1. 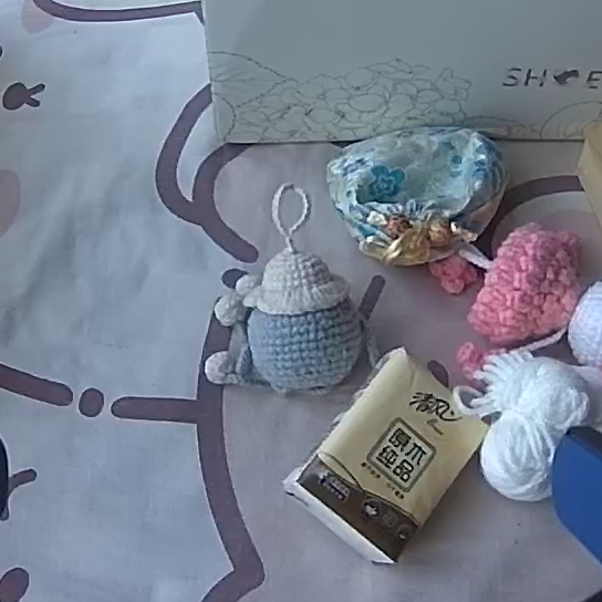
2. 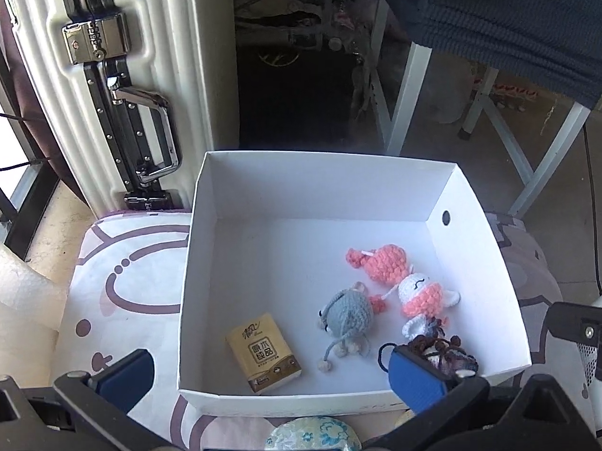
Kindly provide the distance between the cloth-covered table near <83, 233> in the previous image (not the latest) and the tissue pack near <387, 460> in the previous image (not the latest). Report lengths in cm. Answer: 20.4
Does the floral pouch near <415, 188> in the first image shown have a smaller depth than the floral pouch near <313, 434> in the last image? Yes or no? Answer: No
